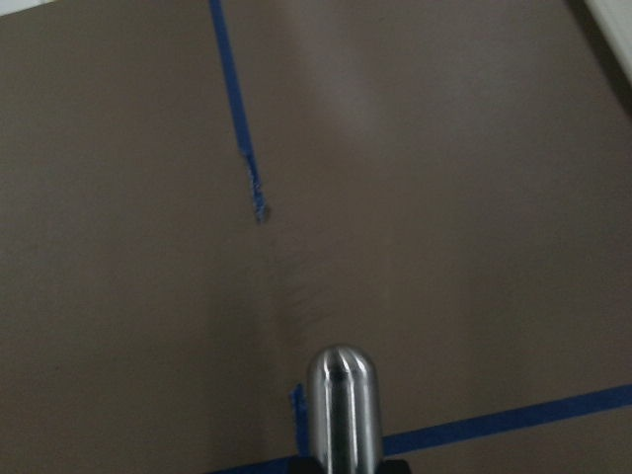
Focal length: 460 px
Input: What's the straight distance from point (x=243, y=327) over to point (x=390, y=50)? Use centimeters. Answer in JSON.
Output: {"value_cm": 20.1}
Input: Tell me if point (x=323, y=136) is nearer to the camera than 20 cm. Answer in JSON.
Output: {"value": false}
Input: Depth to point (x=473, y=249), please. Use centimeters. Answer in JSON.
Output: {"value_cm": 25.5}
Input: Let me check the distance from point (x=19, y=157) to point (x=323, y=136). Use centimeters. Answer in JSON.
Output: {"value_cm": 21.8}
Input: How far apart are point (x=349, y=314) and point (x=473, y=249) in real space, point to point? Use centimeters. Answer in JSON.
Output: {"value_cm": 7.8}
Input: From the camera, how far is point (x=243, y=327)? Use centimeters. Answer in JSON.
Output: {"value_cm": 26.2}
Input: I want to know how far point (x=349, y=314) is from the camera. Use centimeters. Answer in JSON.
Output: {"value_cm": 25.5}
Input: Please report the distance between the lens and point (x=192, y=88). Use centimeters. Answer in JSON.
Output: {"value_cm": 31.8}
